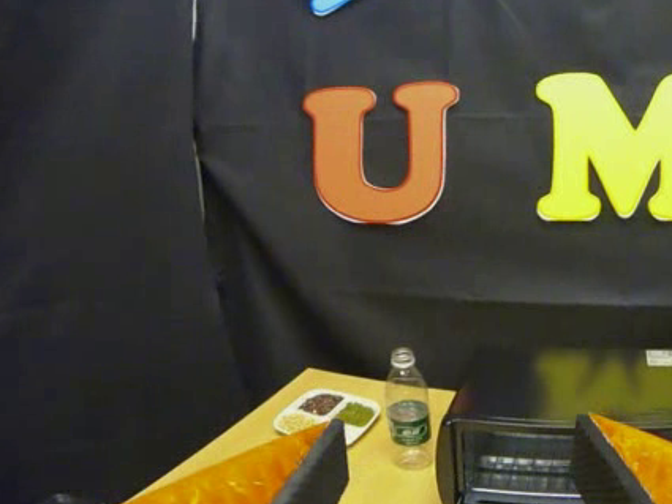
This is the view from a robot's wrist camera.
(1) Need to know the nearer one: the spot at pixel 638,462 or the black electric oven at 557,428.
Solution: The spot at pixel 638,462 sits closer.
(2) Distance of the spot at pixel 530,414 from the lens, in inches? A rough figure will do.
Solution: 19in, roughly.
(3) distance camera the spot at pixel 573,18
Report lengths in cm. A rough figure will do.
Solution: It's roughly 72cm from the lens.
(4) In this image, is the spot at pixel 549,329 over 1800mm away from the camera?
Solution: no
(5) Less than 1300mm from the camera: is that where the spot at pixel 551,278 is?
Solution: yes
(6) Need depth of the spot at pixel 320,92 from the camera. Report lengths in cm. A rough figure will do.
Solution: The depth is 96cm.
